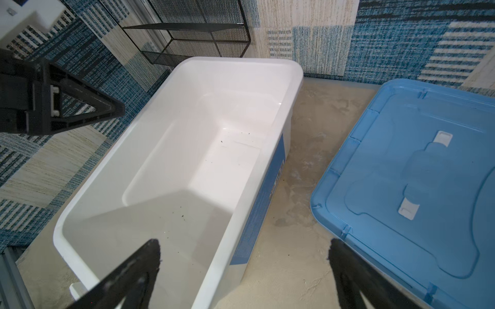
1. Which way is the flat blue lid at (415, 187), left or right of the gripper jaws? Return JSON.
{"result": "right"}
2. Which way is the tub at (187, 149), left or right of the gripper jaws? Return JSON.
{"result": "left"}
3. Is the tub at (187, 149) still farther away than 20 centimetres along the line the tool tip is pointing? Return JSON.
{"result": true}
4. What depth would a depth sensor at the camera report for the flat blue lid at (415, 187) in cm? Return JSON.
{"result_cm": 27.5}
